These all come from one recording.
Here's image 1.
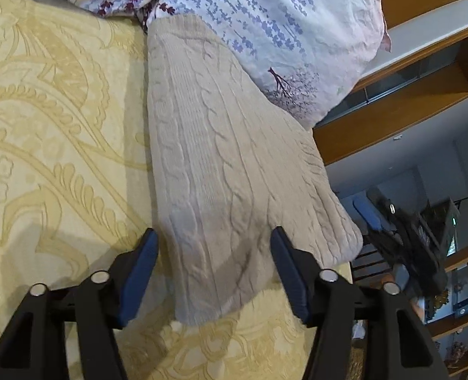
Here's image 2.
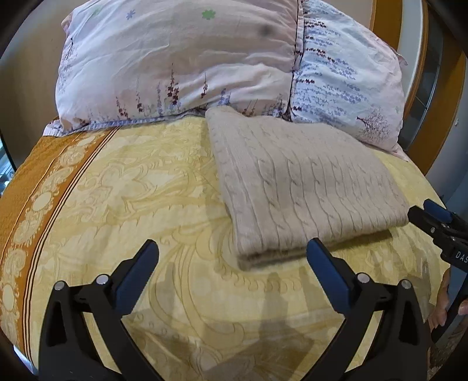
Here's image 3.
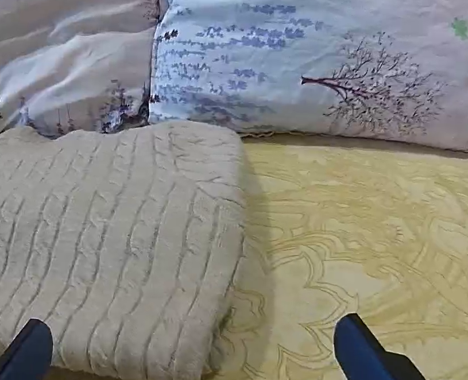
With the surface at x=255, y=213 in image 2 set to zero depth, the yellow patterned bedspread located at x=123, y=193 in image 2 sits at 5.0 centimetres.
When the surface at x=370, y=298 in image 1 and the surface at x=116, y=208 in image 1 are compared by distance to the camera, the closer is the surface at x=370, y=298 in image 1.
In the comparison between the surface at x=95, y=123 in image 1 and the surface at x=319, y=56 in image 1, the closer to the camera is the surface at x=95, y=123 in image 1.
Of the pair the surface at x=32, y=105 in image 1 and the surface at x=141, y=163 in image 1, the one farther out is the surface at x=141, y=163 in image 1.
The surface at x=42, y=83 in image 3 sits 32.2 centimetres from the camera.
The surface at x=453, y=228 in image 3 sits 23.1 centimetres from the camera.
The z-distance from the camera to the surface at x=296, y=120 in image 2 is 32.5 centimetres.
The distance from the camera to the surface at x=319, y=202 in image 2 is 14.4 centimetres.
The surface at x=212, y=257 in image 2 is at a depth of 13.2 centimetres.
